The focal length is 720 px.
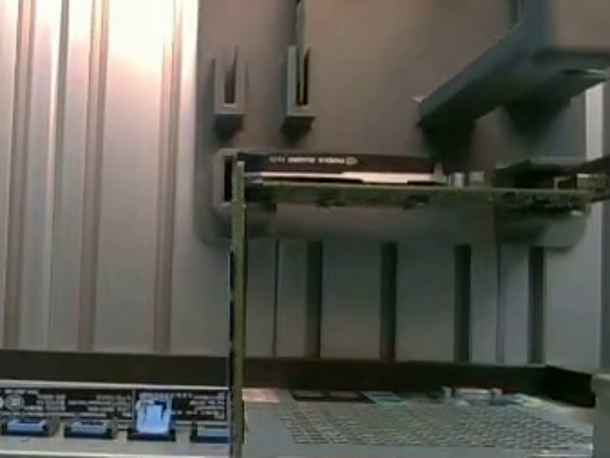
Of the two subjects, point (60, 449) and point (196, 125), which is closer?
point (60, 449)

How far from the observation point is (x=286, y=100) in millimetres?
368

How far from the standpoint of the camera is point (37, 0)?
1.221ft

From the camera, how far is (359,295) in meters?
0.39

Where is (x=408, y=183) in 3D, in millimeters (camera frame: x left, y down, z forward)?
(-42, -19, 310)

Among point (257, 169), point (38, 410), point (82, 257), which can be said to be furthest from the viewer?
point (82, 257)

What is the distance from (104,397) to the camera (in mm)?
343

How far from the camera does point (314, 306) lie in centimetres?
38.0

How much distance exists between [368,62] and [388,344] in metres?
0.15

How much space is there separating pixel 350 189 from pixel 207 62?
4.72 inches

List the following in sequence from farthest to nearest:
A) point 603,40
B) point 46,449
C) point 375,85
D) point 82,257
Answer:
point 375,85, point 82,257, point 603,40, point 46,449

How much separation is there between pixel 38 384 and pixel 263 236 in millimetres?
138

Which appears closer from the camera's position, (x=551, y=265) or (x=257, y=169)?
(x=257, y=169)

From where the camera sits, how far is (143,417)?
235 mm

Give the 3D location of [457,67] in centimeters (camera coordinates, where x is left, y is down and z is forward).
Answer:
(-7.9, -8.5, 39.8)

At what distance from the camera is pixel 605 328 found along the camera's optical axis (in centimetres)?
40.5

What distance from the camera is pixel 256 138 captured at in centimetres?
37.4

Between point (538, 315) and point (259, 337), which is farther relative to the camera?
point (538, 315)

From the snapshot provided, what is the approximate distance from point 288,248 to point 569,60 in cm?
16.9

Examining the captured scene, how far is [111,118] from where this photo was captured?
372mm

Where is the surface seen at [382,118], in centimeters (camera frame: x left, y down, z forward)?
(-4.0, -5.8, 38.8)

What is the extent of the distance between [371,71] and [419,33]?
0.03m

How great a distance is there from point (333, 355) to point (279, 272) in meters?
0.05
